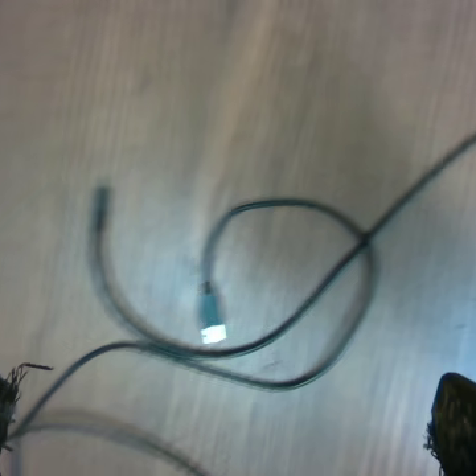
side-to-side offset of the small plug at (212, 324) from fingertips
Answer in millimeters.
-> left: 14mm
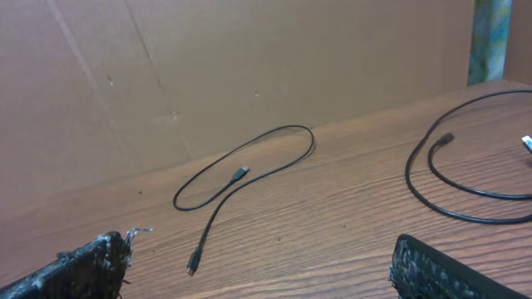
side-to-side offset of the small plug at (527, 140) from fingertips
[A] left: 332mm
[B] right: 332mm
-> B
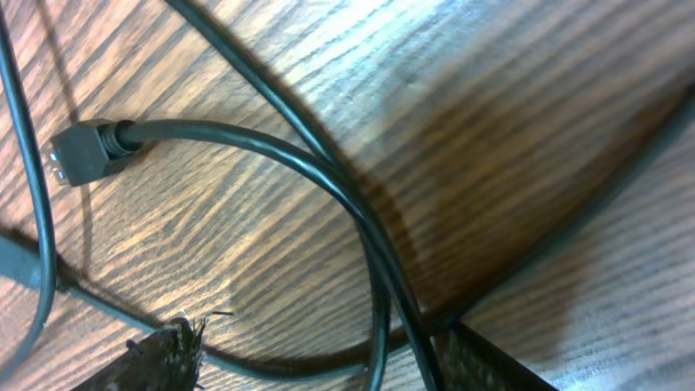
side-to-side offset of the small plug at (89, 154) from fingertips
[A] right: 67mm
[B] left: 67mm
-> B
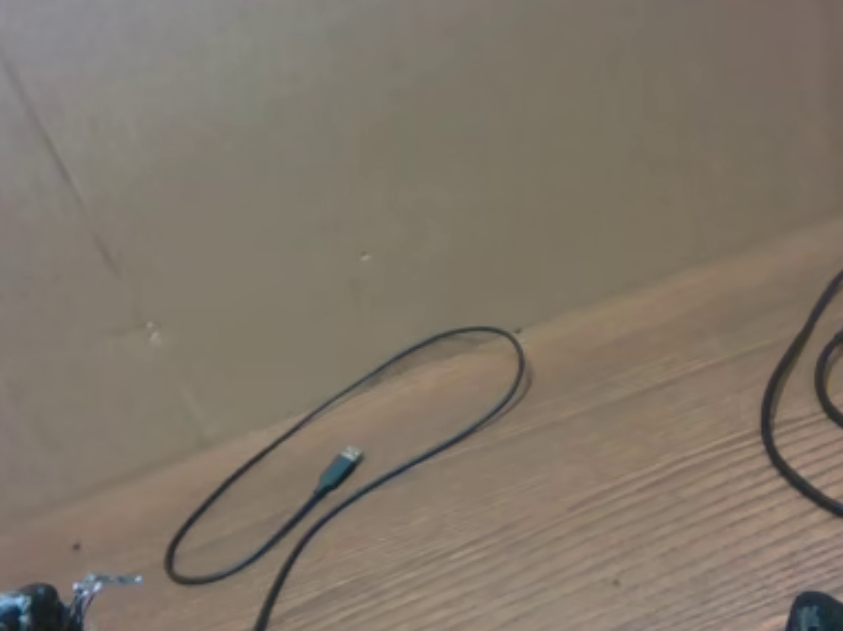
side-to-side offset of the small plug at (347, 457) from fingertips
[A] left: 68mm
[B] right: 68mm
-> A
